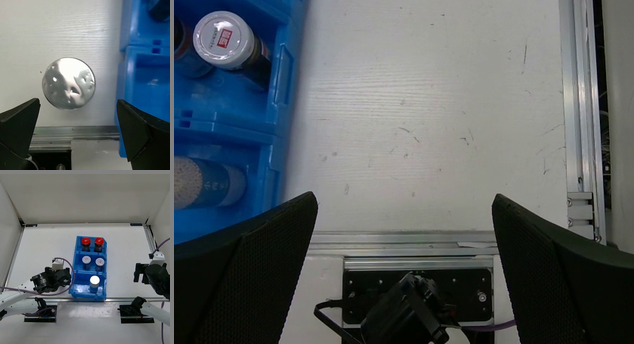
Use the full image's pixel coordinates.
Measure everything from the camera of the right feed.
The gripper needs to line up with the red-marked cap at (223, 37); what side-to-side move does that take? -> Left by 0.21 meters
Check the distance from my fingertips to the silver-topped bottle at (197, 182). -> About 0.26 meters
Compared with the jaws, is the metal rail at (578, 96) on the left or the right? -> Right
